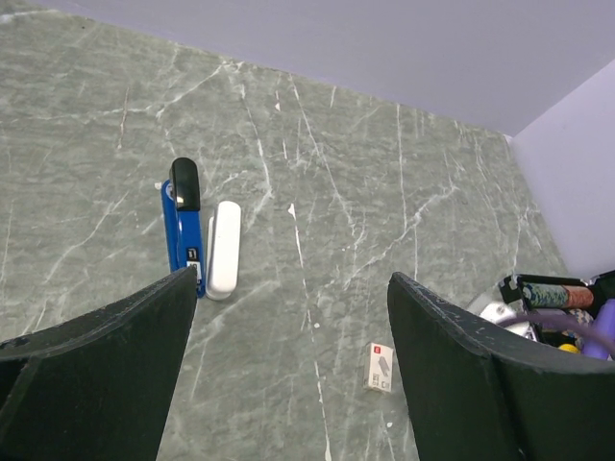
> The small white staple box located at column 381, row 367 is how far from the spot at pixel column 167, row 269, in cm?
Roughly 27.4 cm.
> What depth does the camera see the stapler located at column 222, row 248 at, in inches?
Roughly 16.0 in.
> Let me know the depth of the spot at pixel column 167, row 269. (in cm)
Roughly 41.6 cm.
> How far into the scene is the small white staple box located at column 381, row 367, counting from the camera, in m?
Roughly 0.450 m.
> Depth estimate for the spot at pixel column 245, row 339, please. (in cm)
Roughly 41.6 cm.
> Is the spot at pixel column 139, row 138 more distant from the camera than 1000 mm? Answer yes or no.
No.
